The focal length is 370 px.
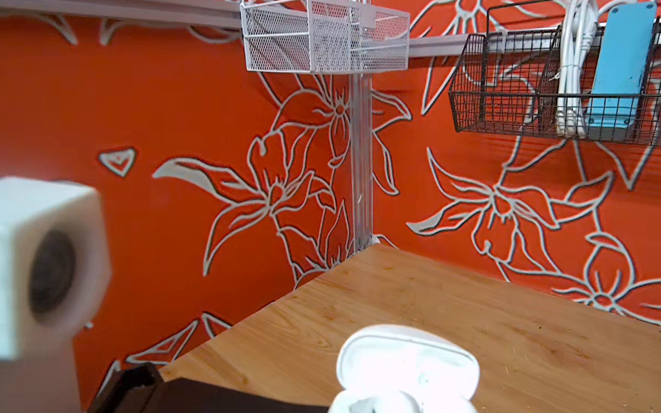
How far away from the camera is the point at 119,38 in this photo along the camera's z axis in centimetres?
49.5

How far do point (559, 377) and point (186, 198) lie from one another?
57.1cm

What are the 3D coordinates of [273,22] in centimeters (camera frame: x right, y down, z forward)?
(-7.6, -24.1, 56.3)

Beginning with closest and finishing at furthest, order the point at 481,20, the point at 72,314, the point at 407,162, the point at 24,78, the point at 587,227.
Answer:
the point at 72,314
the point at 24,78
the point at 587,227
the point at 481,20
the point at 407,162

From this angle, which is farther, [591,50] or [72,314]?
[591,50]

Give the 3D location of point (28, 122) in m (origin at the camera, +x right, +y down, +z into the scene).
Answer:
(-0.319, -0.081, 0.443)

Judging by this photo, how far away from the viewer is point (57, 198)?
0.292ft

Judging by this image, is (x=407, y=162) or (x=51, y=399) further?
(x=407, y=162)

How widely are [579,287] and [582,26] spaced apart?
398 millimetres

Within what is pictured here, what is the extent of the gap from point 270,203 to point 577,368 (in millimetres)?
544

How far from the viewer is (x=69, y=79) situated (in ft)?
1.52

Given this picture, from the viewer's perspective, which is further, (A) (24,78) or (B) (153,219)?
(B) (153,219)

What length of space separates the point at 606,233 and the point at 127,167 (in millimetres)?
721

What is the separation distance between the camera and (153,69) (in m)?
0.53

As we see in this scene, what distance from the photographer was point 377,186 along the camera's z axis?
2.839ft

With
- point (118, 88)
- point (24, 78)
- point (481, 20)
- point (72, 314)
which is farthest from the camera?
point (481, 20)

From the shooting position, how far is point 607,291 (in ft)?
1.91

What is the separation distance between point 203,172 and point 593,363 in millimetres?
616

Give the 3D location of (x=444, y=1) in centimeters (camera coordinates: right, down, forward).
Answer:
(20.5, -33.5, 67.1)

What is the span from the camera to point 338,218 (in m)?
0.86

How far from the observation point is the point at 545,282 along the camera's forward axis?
2.136 feet

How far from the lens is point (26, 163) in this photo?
1.464 ft

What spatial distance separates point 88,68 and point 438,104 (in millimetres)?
547
